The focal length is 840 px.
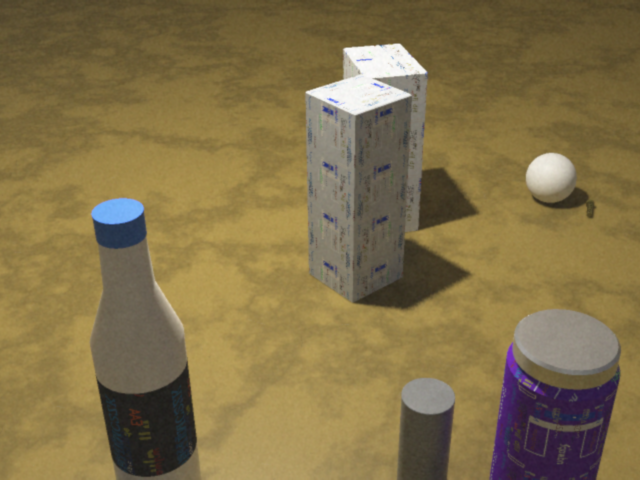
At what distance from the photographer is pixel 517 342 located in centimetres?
51.3

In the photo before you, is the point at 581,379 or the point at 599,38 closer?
the point at 581,379

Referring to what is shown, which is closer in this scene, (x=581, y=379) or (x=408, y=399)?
(x=581, y=379)

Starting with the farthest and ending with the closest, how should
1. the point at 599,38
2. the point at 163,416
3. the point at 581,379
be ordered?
the point at 599,38, the point at 163,416, the point at 581,379

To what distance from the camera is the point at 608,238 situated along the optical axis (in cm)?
90.2

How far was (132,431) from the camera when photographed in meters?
0.55

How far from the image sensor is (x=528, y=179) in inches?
37.64

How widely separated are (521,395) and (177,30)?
118.0 centimetres

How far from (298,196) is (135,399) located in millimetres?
488

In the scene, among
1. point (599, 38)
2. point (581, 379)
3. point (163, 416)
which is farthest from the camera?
point (599, 38)

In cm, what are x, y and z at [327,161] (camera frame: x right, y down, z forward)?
(0.7, -7.1, 75.7)

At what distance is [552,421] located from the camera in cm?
50.6

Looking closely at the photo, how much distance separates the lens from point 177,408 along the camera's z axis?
554 mm

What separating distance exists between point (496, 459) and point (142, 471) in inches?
9.42

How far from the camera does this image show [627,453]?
0.64m

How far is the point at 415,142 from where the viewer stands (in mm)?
861

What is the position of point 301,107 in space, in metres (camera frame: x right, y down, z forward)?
(-0.027, -0.192, 1.216)

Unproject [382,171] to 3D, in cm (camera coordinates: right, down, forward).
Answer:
(5.6, -6.2, 75.5)

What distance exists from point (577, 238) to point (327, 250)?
28.8 cm

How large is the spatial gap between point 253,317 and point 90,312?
0.510 ft

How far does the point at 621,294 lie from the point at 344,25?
89.1 cm

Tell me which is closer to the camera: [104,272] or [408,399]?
[104,272]

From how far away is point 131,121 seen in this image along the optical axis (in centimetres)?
117.7
